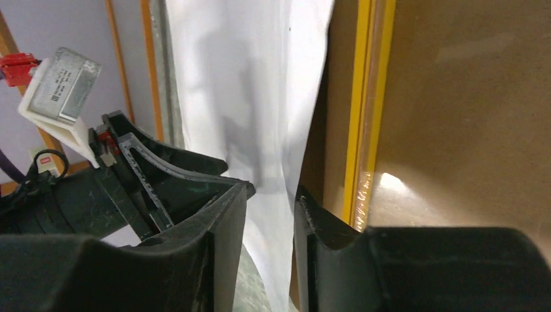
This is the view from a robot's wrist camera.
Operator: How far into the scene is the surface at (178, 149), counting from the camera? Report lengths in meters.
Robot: 0.282 meters
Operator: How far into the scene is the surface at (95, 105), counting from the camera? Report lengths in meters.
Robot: 0.582 meters
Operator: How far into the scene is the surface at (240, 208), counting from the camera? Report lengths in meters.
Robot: 0.119 meters
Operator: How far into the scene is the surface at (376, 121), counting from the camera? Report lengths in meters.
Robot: 0.144 meters
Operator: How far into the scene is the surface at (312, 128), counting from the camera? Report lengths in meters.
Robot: 0.183 meters
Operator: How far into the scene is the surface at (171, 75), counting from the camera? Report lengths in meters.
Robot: 0.372 meters
